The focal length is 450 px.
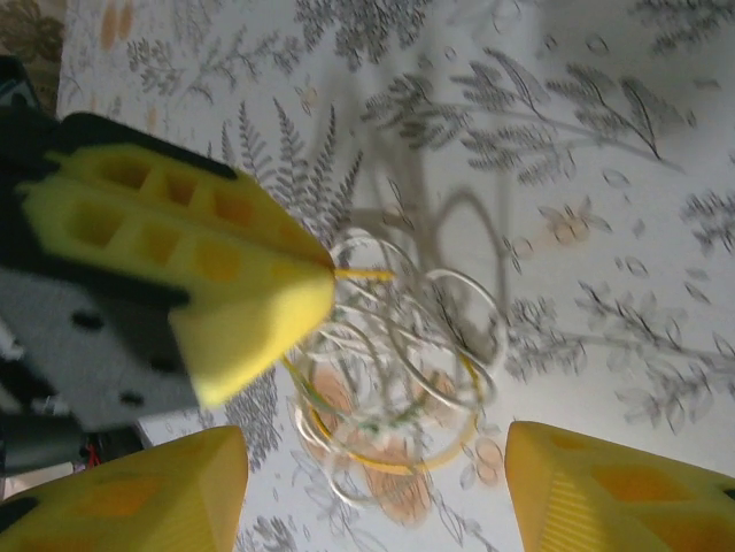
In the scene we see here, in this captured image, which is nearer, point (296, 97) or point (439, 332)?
point (439, 332)

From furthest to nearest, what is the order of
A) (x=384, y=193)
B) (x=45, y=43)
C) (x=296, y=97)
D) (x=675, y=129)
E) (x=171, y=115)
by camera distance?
1. (x=45, y=43)
2. (x=171, y=115)
3. (x=296, y=97)
4. (x=384, y=193)
5. (x=675, y=129)

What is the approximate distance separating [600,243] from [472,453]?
0.075 meters

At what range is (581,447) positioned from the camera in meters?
0.077

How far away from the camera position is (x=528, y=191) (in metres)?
0.132

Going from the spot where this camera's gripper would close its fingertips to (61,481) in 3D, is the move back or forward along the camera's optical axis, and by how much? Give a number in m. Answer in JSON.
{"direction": "back", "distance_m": 0.025}

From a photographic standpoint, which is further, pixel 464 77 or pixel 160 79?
pixel 160 79

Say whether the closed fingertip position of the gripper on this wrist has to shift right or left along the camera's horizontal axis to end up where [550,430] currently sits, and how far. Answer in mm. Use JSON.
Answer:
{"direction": "right", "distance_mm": 33}

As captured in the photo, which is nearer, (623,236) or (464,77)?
(623,236)

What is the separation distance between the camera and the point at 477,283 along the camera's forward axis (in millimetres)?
143

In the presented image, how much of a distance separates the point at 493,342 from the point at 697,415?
2.11 inches

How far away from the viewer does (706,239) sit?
0.103 meters

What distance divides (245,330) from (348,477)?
0.370 feet

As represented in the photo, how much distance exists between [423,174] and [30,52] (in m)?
0.589

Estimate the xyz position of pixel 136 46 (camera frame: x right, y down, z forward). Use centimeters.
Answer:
(-17.8, -17.3, 33.6)

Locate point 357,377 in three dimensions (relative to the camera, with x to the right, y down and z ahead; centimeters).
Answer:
(-0.5, 4.0, 17.7)

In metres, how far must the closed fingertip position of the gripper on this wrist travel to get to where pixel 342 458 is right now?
0.097

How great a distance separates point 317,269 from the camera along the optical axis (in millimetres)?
104

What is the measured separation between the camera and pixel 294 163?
0.205 meters

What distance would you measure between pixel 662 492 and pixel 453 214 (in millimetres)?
99

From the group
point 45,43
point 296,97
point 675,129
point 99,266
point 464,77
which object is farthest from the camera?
point 45,43

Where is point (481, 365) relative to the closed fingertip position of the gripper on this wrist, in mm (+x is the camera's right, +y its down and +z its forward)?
(34, -7, 48)

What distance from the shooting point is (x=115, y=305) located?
79 millimetres

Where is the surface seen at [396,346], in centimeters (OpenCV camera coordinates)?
(0.9, 2.6, 16.4)

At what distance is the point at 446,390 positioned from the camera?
0.150m

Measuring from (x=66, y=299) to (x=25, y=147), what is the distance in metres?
0.038

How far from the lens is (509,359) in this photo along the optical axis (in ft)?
0.444
